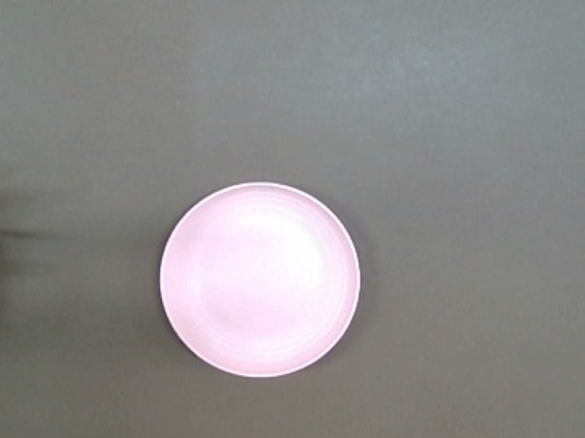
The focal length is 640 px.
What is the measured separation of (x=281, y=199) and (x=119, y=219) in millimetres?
165

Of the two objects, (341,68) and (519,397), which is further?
(519,397)

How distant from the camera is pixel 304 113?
0.638m

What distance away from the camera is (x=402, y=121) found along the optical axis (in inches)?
25.19

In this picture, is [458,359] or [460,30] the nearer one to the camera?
[460,30]

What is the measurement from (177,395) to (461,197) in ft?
1.184

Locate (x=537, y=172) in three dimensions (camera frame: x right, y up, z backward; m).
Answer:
(0.252, 0.047, -0.647)

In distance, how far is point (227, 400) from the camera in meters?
0.675

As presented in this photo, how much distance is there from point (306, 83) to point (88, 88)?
0.214m

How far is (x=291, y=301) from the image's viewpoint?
65.5cm

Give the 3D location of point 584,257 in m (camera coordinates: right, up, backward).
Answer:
(0.306, -0.040, -0.658)

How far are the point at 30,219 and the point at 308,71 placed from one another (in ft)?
1.032

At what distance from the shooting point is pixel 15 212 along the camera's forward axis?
0.649 m

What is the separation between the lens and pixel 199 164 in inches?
25.36

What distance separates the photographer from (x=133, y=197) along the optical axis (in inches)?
25.51

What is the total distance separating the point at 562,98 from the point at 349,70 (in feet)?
0.716

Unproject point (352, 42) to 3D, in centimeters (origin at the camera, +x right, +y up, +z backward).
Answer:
(6.0, 17.4, -63.0)

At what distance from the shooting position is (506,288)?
662 mm

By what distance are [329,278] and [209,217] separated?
13.6 centimetres

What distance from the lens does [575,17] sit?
2.059ft
